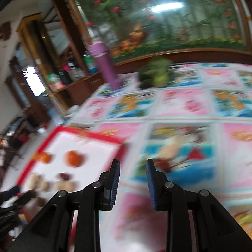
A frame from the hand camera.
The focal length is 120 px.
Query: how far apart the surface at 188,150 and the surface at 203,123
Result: 71 mm
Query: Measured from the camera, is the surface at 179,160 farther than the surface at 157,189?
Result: yep
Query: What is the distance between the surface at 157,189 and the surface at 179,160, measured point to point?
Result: 111 mm
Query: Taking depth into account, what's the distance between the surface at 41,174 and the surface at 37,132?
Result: 3723 mm
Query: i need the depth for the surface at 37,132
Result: 2963 mm
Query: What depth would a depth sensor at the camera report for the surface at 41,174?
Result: 236 mm
